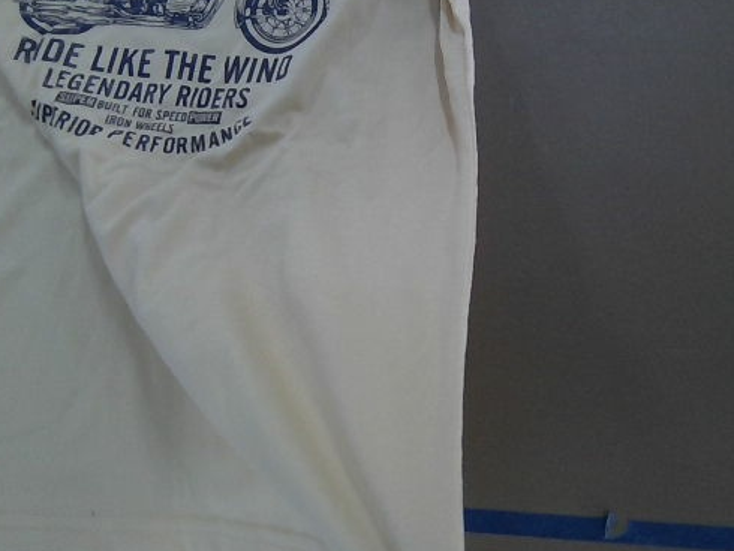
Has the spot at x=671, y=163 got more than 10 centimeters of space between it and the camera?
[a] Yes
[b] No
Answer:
[a]
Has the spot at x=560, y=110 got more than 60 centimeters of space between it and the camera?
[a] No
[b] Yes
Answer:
[a]
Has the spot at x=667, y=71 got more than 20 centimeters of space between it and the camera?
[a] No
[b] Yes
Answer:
[b]
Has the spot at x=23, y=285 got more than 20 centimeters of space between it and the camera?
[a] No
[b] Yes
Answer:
[b]
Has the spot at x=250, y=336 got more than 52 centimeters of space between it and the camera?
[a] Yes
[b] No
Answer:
[b]
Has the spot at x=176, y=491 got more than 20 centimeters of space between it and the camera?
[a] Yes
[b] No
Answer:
[a]
